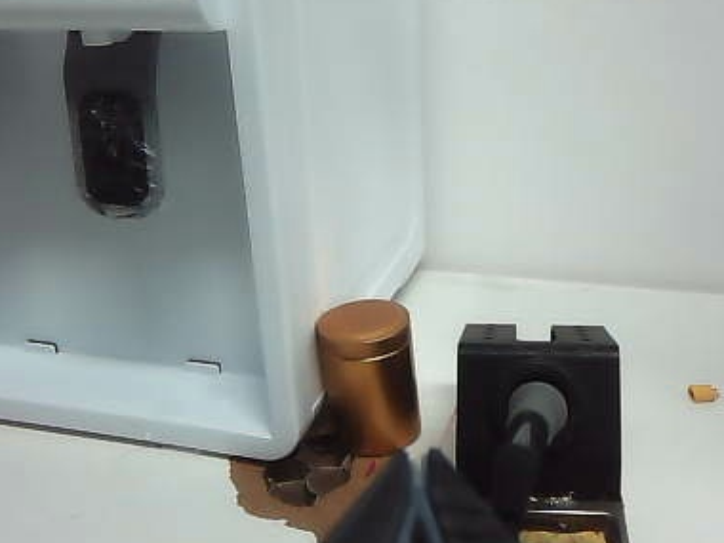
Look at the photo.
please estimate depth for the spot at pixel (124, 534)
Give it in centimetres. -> 39.1 centimetres
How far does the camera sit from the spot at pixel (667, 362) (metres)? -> 0.496 metres
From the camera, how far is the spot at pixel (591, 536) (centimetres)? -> 35.3 centimetres
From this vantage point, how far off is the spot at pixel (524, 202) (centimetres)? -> 59.2 centimetres
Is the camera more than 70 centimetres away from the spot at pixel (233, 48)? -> no
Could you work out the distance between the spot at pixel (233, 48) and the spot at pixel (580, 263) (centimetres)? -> 33.7 centimetres
